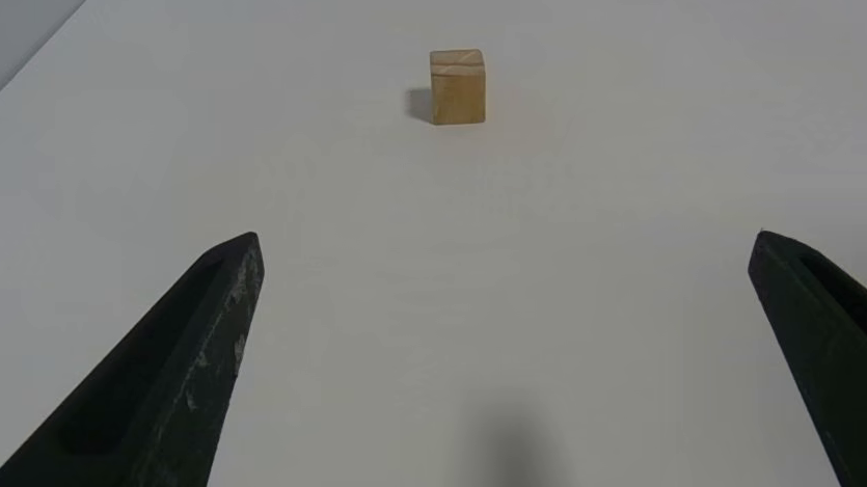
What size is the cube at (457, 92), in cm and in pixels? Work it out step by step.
Physical span ≈ 3.5 cm
Endpoints: (457, 49), (458, 125)
Span in pixels = √((458 - 457)² + (125 - 49)²) = 76 px
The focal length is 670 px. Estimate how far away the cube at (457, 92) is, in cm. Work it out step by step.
Distance = focal length · physical span / span in pixels = 670 · 3.5 / 76 = 30.9 cm
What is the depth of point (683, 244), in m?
0.258
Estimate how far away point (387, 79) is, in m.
0.349
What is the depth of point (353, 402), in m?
0.215
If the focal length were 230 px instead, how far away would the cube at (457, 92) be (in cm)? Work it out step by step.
Distance = focal length · physical span / span in pixels = 230 · 3.5 / 76 = 10.6 cm
